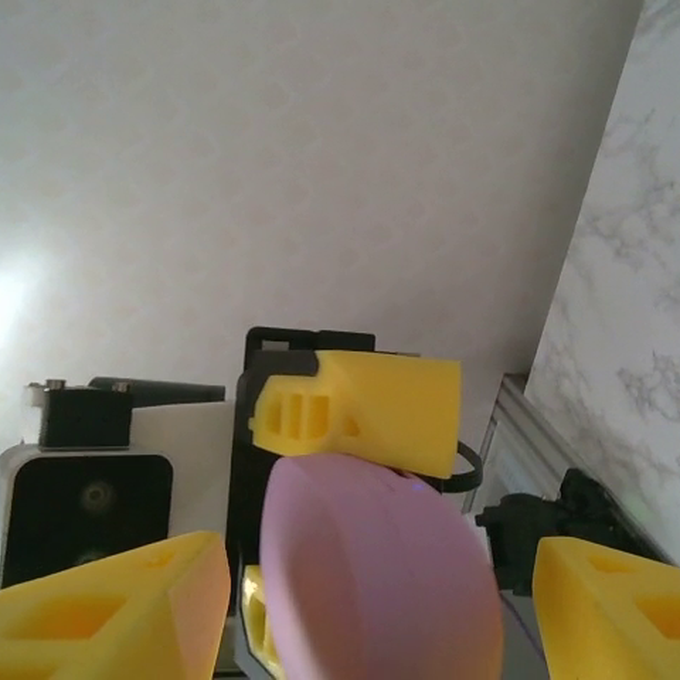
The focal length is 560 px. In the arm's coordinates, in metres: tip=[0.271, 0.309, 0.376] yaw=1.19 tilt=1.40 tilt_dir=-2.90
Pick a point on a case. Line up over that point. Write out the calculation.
Case: at (378, 581)
Spot straight below the gripper: (380, 556)
Gap right in the picture: about 0.016 m
Gap up in the picture: about -0.005 m
Picture right, in the arm's axes = (cos(yaw), sin(yaw)) = (cos(1.19), sin(1.19)) = (0.372, 0.928)
Picture up, in the arm's axes = (-sin(yaw), cos(yaw)) = (-0.928, 0.372)
Move = gap right * picture right + gap up * picture up = 0.016 * (0.372, 0.928) + (-0.005) * (-0.928, 0.372) = (0.011, 0.013) m
Goal = tip + move = (0.271, 0.309) + (0.011, 0.013) = (0.282, 0.322) m
Length of the move = sqrt(0.011^2 + 0.013^2) = 0.017 m
Lined up before the move (within 0.02 m)? 0.017 < 0.02, so yes
